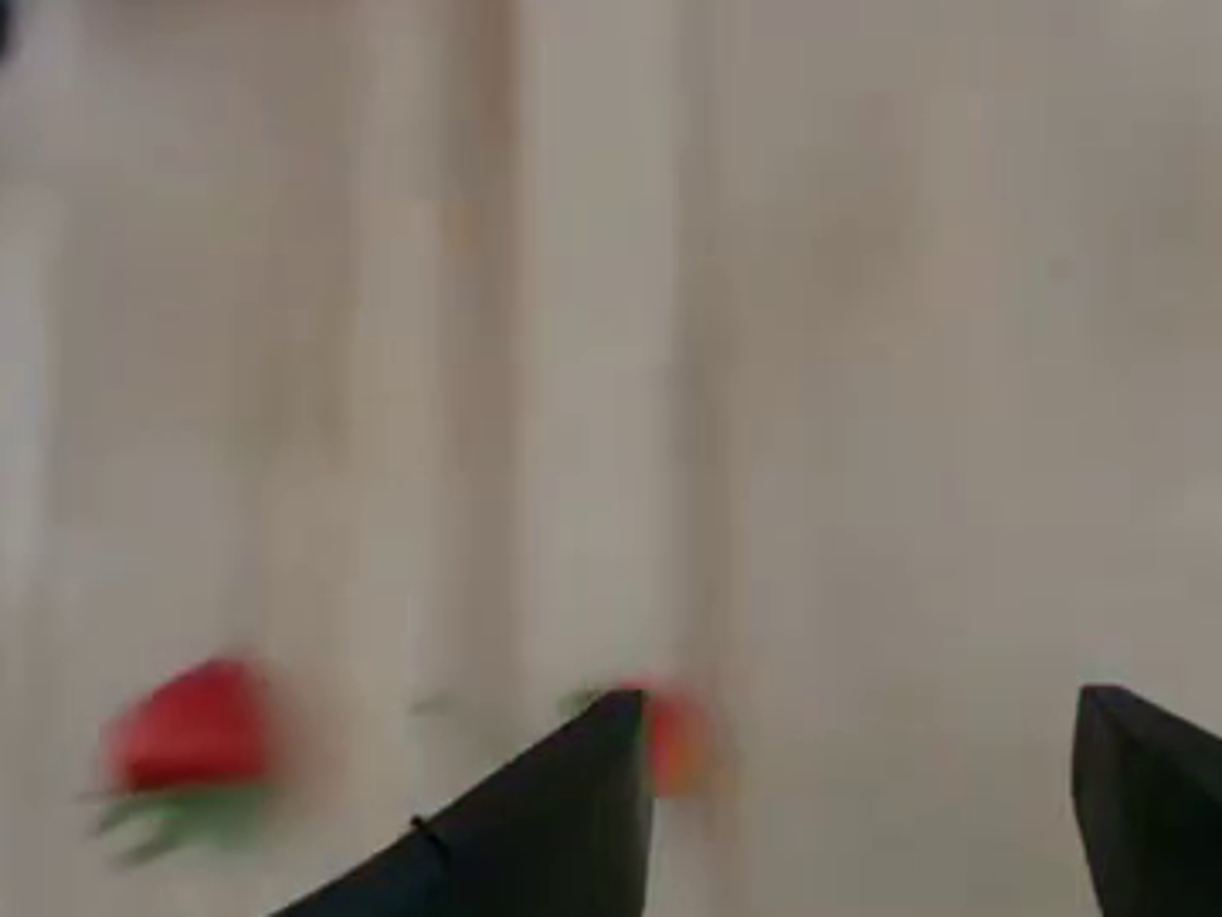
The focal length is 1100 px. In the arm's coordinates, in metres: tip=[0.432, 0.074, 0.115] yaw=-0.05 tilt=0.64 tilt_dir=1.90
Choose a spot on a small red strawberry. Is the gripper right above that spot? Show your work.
Small red strawberry: pixel (188, 742)
Going straight down, the gripper lands at: (965, 765)
Error right in the picture: about -0.178 m
Error up in the picture: about 0.006 m
Picture right, in the arm's axes = (cos(yaw), sin(yaw)) = (cos(-0.05), sin(-0.05)) = (0.999, -0.050)
Picture up, in the arm's axes = (-sin(yaw), cos(yaw)) = (0.050, 0.999)
Move = error right * picture right + error up * picture up = -0.178 * (0.999, -0.050) + 0.006 * (0.050, 0.999) = (-0.178, 0.015) m
Target = tip + move = (0.432, 0.074) + (-0.178, 0.015) = (0.254, 0.089) m
Distance to move = sqrt((-0.178)^2 + 0.015^2) = 0.179 m
Lined up (within 0.02 m)? 0.179 >= 0.02, so no
